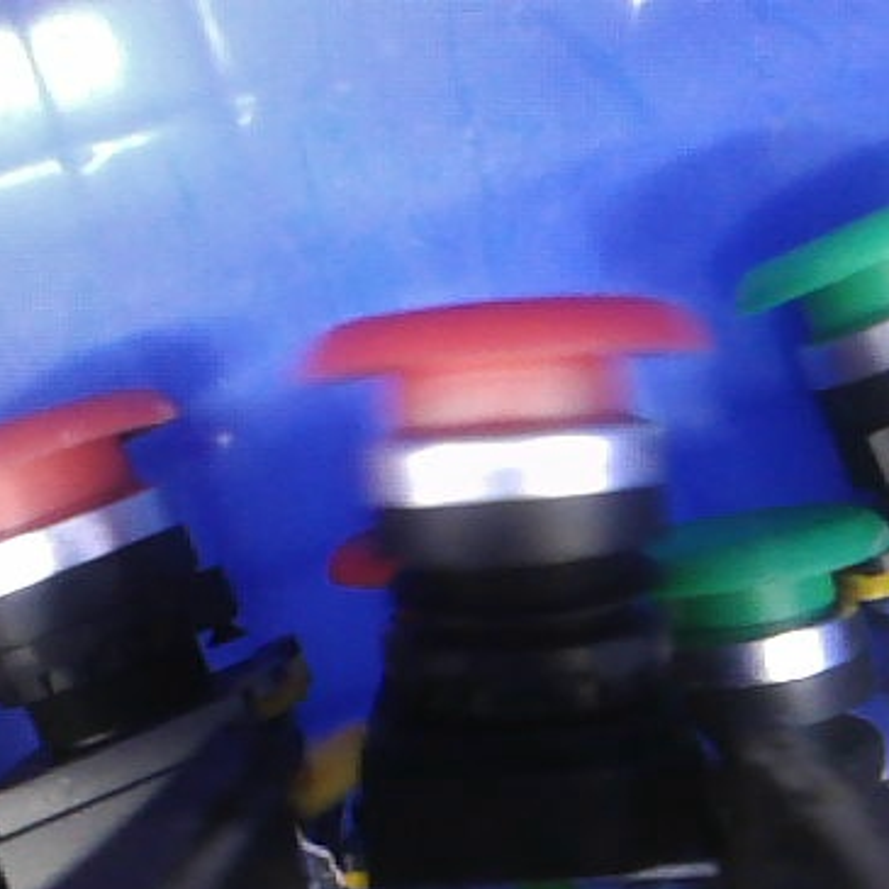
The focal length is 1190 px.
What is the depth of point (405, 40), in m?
0.163
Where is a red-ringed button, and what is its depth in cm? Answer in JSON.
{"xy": [28, 473], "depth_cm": 13.2}
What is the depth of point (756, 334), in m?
0.166
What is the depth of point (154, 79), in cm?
15.9
